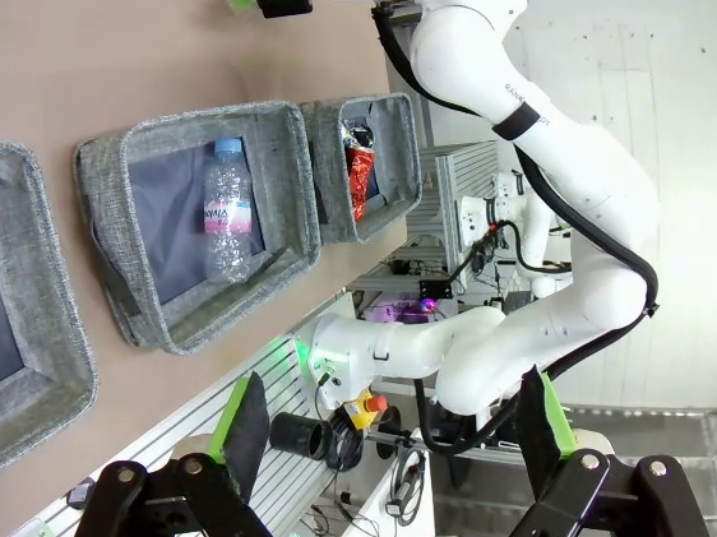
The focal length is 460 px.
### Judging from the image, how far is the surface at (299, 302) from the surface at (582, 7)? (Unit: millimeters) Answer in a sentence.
As the crow flies, the surface at (299, 302) to the surface at (582, 7) is 3011 millimeters.

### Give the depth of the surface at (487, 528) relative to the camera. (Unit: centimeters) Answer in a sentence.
The range from the camera to the surface at (487, 528) is 267.7 centimeters.

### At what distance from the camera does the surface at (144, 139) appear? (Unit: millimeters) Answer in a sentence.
The surface at (144, 139) lies at roughly 437 millimeters from the camera.

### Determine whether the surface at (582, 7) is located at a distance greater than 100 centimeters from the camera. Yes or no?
Yes.

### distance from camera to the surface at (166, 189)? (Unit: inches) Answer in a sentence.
Measured from the camera, the surface at (166, 189) is 18.8 inches away.

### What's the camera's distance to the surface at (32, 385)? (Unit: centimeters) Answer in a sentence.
The distance from the camera to the surface at (32, 385) is 33.3 centimeters.

